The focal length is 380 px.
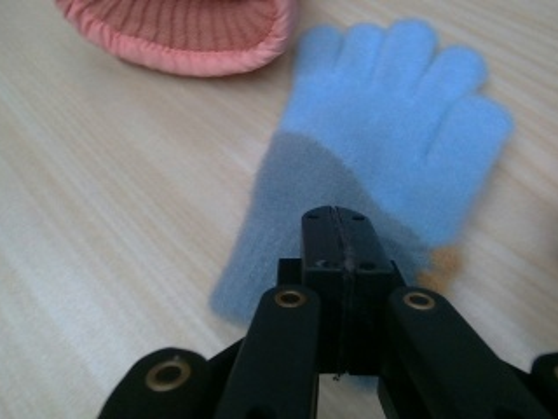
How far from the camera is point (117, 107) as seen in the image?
0.157 metres

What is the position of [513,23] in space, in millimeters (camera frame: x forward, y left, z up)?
(159, -102, 81)

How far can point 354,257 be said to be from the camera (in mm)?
78

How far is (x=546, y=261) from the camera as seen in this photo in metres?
0.119

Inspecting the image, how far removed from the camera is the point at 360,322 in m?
0.075

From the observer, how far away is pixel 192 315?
12.2 centimetres

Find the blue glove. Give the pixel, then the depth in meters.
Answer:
[387, 131], 0.142 meters

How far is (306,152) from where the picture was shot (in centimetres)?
14.0

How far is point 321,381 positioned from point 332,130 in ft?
0.284

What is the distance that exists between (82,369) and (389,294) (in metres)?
0.100

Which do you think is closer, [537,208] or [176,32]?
[537,208]

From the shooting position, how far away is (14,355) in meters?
0.122

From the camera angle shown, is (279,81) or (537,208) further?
(279,81)

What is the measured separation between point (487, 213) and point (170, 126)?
12.2 cm

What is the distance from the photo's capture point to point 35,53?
173 millimetres

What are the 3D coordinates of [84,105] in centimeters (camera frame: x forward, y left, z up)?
(15.9, 8.0, 4.3)

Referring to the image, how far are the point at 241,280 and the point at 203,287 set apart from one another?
1.3cm
